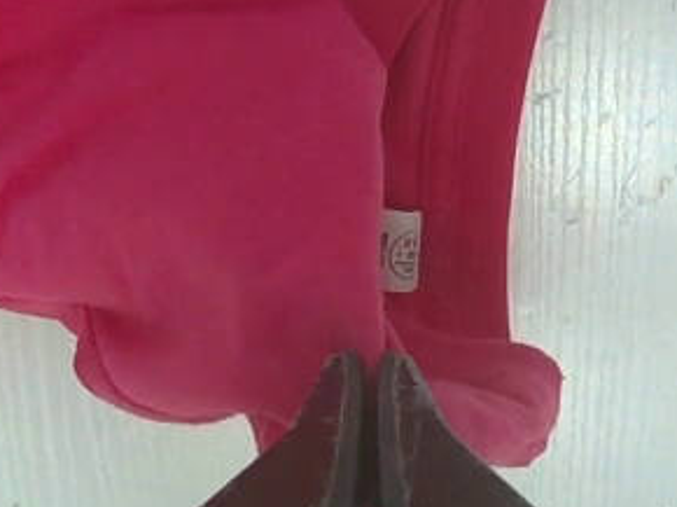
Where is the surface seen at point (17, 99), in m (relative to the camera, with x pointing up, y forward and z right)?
(0.043, 0.260, -0.090)

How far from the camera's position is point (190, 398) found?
212 mm

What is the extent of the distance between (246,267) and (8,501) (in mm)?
189

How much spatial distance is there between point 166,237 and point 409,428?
0.122 m

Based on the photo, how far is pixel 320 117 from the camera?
0.219 meters

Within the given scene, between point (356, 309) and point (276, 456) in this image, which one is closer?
point (276, 456)

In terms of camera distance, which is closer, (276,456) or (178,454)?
(276,456)

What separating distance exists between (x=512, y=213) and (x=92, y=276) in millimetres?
132

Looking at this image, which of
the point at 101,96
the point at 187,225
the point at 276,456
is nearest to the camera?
the point at 276,456

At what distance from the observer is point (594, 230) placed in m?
0.289

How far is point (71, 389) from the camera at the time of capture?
0.320 meters

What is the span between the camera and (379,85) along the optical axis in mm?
231

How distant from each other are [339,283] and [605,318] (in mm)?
140

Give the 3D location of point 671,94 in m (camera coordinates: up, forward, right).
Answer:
(0.049, 0.275, 0.102)

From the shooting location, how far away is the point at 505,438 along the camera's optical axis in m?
0.227

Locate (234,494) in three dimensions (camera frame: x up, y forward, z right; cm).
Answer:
(-2.4, 9.0, -1.0)

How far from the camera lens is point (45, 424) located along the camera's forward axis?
32.6 centimetres

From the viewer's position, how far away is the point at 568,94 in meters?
0.278

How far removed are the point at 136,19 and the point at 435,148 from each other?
9.3 centimetres

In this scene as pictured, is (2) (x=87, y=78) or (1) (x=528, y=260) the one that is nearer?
(2) (x=87, y=78)

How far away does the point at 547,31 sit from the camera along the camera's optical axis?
0.896 feet

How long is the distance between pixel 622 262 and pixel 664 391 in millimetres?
48

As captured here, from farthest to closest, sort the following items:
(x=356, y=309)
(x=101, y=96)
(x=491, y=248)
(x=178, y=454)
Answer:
(x=178, y=454) → (x=491, y=248) → (x=101, y=96) → (x=356, y=309)
